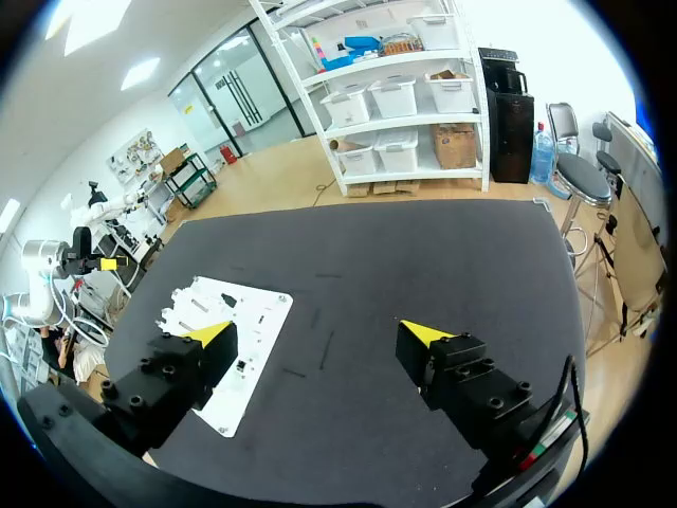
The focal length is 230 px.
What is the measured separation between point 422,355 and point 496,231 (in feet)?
1.048

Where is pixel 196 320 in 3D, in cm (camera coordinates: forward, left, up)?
(39.5, 27.3, -15.3)

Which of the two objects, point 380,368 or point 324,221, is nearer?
point 380,368

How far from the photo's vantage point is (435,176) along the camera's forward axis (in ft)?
4.234

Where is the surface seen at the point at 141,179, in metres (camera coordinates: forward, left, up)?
(2.434, 2.835, 1.043)

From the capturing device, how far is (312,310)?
32.9cm

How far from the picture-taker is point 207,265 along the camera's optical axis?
0.525 meters

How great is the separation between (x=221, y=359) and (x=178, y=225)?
3285mm

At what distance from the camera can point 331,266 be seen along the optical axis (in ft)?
1.232

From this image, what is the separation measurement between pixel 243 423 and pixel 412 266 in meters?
0.344

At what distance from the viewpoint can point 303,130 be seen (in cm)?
288.1

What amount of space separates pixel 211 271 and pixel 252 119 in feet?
10.711

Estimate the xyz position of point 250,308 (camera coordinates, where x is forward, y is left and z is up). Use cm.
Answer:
(36.6, 13.3, -10.7)

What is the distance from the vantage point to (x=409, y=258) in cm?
32.7

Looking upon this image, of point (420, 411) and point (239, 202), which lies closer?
point (420, 411)

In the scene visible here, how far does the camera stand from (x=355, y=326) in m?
0.288

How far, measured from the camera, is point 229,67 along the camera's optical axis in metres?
2.234

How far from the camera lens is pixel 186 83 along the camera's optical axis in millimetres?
2388

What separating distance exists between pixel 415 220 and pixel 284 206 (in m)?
1.582

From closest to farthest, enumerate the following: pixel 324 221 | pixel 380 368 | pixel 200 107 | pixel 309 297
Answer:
pixel 380 368, pixel 309 297, pixel 324 221, pixel 200 107

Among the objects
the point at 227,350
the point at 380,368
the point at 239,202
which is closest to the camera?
the point at 227,350

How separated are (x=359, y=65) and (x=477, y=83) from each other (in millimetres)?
653

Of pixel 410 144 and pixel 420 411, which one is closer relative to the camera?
pixel 420 411
